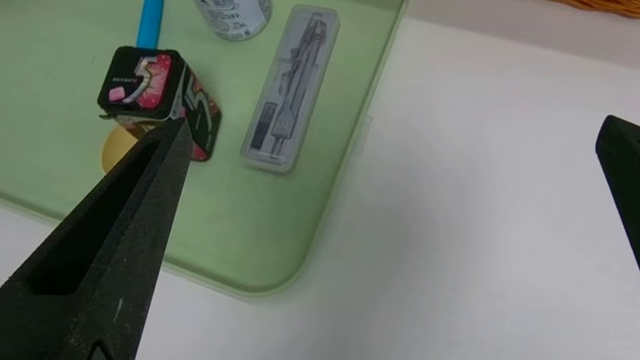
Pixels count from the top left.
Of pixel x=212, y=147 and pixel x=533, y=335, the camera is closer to pixel x=533, y=335.
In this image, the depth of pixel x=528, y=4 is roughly 36.9 cm.
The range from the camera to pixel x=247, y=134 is 35.3 cm.
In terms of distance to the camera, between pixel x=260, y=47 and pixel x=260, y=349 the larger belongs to pixel x=260, y=47.
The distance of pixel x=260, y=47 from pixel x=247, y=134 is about 7.7 cm.
